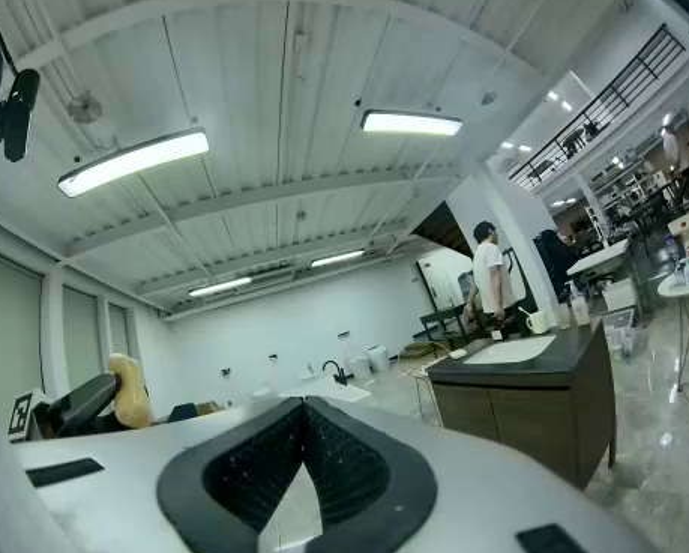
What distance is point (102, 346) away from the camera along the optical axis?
77.97 inches

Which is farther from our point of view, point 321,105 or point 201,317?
point 201,317

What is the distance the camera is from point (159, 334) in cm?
364.2

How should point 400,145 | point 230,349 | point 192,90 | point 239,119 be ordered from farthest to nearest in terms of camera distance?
point 230,349 → point 400,145 → point 239,119 → point 192,90

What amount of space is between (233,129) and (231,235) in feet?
5.653

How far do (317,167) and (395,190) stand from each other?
1640 millimetres

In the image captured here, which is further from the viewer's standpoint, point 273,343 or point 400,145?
point 273,343

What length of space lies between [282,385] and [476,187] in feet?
17.316

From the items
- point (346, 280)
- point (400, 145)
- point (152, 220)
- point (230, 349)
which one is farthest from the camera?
point (346, 280)

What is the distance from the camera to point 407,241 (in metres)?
5.816

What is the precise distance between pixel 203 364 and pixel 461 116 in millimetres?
6147

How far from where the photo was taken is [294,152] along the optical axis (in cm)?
207.7

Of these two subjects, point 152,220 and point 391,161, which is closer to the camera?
point 152,220

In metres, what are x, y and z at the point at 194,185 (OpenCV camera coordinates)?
(-1.464, -0.934, 1.868)

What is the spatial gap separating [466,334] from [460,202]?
2219 millimetres

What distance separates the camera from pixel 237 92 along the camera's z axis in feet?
4.158

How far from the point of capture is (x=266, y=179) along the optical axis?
228.4 centimetres

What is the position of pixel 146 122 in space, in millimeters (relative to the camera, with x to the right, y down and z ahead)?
(-1366, -1148, 1067)

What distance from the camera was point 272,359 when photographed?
4532mm

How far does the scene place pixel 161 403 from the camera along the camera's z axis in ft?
9.292

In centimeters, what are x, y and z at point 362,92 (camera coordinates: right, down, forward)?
(21.0, -159.1, 169.0)

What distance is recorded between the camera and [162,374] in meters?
3.234

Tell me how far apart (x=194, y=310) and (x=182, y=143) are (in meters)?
4.056
